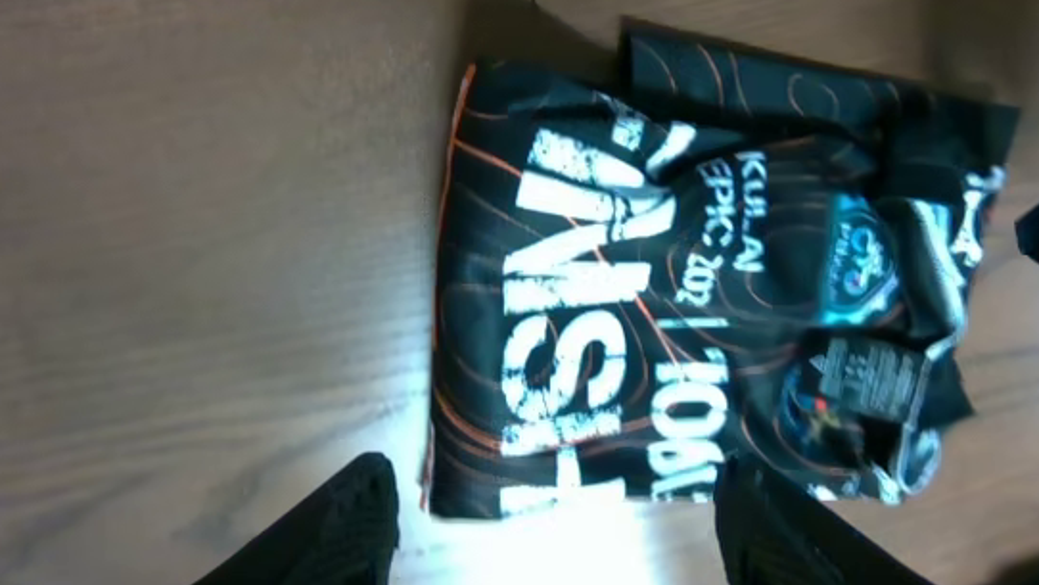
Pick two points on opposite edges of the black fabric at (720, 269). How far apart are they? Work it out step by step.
True size ≈ 20.2 cm
Opposite edges: (706, 497), (735, 51)
Size in the image = √((735 - 706)² + (497 - 51)²) = 447 px
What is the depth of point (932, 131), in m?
0.269
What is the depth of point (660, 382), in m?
0.264
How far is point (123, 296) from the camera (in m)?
0.237
